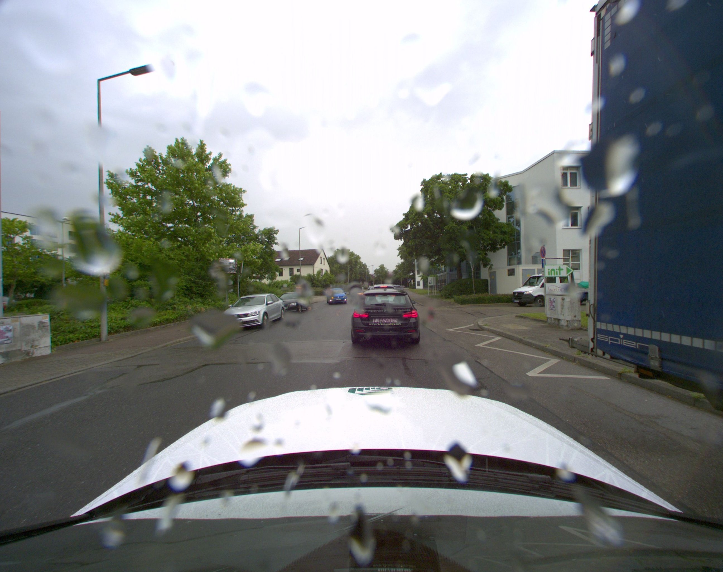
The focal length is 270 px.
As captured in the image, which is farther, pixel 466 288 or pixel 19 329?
pixel 466 288

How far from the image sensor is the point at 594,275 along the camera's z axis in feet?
7.29

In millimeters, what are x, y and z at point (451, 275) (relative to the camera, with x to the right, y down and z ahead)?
(12952, -1277, 41347)

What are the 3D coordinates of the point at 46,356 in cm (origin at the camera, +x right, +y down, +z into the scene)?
(-811, 180, 685)

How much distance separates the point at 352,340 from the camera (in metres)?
6.55

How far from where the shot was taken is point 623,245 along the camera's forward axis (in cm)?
197

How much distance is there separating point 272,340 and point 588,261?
7715 mm

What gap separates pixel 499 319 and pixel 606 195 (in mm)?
10729

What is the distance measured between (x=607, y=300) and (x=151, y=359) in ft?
27.7

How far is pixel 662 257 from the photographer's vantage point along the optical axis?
172 centimetres

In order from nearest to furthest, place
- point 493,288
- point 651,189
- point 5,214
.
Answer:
point 651,189 < point 5,214 < point 493,288

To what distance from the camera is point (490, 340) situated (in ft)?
24.9

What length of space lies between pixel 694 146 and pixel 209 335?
40.1ft

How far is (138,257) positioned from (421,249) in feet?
80.4

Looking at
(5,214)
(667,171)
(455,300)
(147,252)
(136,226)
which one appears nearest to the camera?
(667,171)

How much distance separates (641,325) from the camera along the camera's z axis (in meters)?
1.82

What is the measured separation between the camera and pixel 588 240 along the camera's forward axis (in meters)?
2.28

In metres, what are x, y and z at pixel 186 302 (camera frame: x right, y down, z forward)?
(-9.47, 0.91, 14.21)

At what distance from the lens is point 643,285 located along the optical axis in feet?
6.00

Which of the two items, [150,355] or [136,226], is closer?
[150,355]

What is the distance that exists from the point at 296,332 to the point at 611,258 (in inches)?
342

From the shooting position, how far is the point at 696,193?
1540 mm

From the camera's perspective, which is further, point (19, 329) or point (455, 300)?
point (455, 300)
